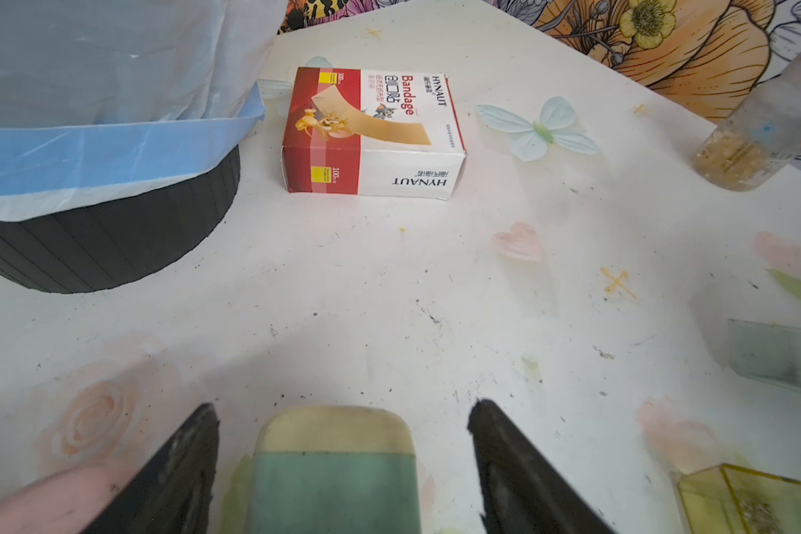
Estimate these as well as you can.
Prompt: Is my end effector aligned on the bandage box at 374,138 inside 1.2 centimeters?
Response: No

